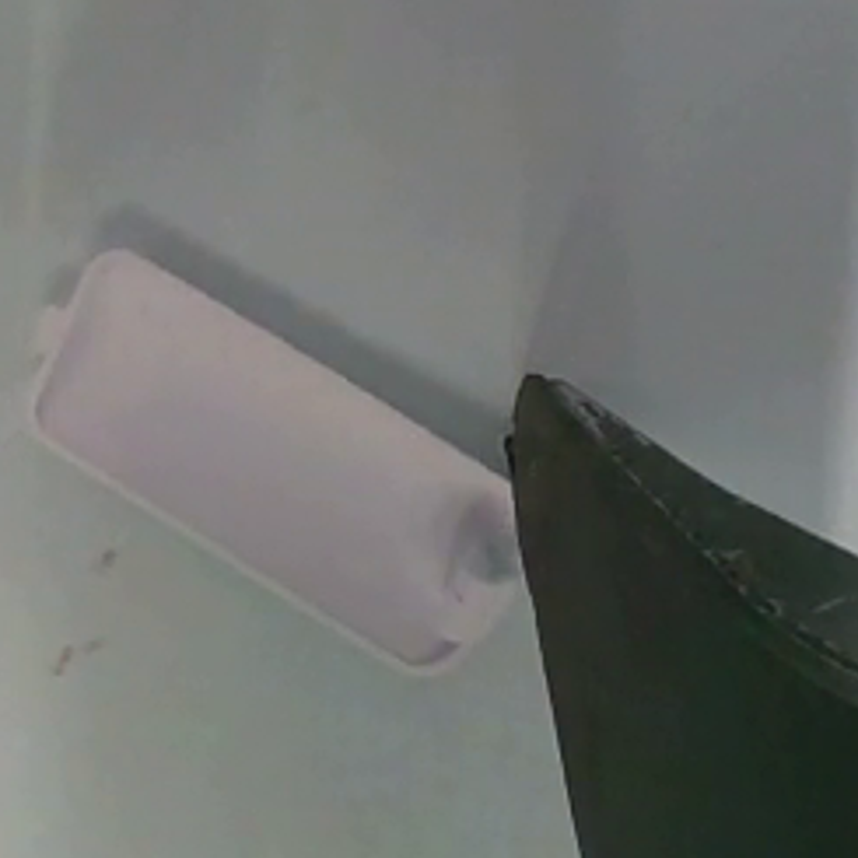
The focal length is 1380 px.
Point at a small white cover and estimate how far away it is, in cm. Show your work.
Location: (264, 502)
Endpoints: (47, 316), (502, 606)
Span in pixels = √((502 − 47)² + (606 − 316)²) = 540 px
Physical span ≈ 6.6 cm
Depth = focal length × physical span ÷ span in pixels = 1380 × 6.6 ÷ 540 = 16.9 cm
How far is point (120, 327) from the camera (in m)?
0.171
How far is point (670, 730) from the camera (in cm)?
9.4
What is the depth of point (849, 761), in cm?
6.6
